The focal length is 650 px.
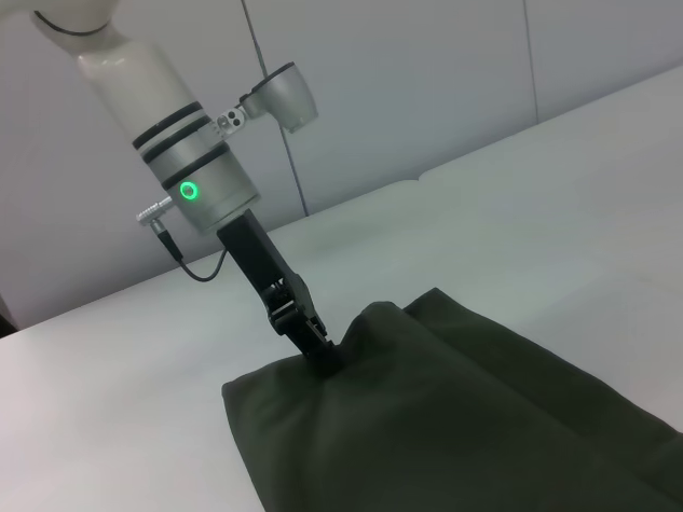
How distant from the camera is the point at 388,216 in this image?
0.816 metres

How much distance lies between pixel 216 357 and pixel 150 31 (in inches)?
15.40

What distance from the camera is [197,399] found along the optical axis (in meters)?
0.564

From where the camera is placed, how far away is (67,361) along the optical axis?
68.8 centimetres

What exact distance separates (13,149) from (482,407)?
0.599m

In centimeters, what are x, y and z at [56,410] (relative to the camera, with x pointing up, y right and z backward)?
(-14.2, -26.1, -60.7)

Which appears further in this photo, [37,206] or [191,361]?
[37,206]

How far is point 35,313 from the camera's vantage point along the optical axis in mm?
823

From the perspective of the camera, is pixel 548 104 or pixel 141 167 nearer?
pixel 141 167

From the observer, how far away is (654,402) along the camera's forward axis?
427 millimetres

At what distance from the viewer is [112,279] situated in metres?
0.842

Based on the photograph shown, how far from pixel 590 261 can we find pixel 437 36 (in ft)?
1.390

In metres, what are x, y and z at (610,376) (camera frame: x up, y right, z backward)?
(-0.085, 0.188, -0.460)

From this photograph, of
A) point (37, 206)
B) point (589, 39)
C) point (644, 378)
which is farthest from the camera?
point (589, 39)

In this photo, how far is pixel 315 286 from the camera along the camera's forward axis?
27.48 inches

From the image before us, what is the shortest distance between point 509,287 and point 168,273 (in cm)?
44.0

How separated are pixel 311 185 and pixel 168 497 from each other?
510 millimetres

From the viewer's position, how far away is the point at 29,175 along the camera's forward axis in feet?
2.514

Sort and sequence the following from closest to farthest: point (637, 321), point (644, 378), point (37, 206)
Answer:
1. point (644, 378)
2. point (637, 321)
3. point (37, 206)

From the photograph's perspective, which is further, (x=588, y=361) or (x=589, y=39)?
(x=589, y=39)

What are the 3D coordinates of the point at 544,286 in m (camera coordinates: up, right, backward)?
(-0.027, 0.181, -0.585)

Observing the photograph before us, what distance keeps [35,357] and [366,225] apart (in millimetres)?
402

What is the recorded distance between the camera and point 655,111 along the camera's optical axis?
0.900m
